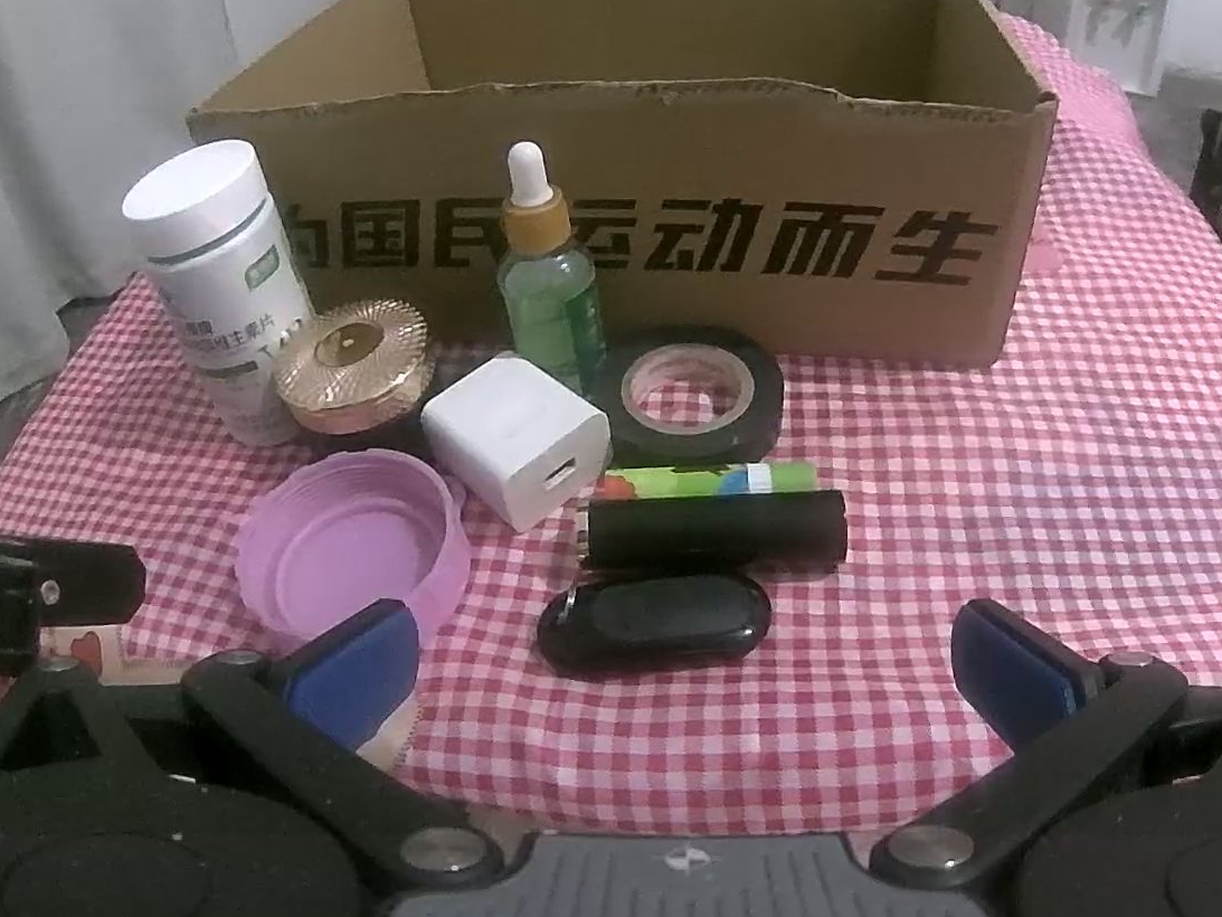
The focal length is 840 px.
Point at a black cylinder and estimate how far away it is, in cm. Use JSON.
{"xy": [718, 530], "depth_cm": 22.8}
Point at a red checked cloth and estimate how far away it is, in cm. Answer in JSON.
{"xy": [1087, 497], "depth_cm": 25.0}
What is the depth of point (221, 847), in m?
0.05
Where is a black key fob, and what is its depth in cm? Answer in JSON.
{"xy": [656, 625], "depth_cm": 21.1}
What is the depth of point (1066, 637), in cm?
21.3
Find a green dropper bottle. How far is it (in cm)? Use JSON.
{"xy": [550, 284], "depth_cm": 25.6}
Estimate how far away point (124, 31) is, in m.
1.00
